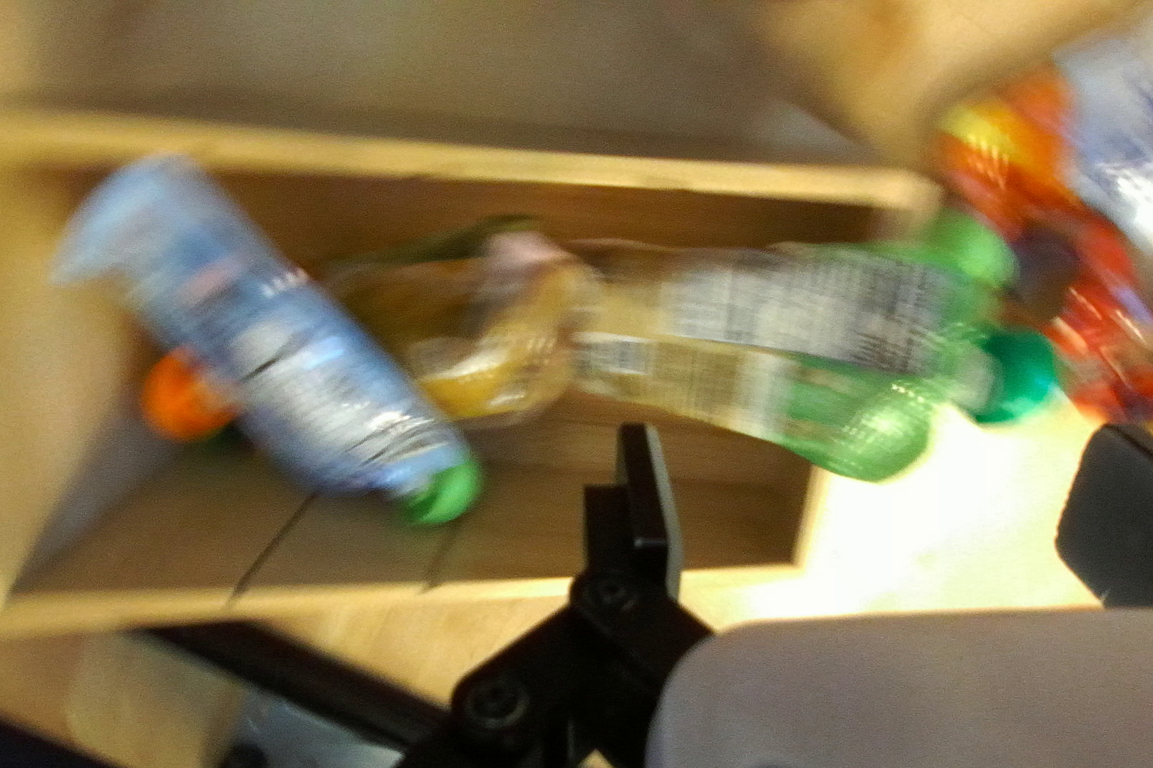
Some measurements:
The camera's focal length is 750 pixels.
real distance the blue pouch at column 271, row 344 to the larger wooden box at column 386, row 154 = 66 mm
the blue pouch at column 271, row 344 size along longest axis = 153 mm
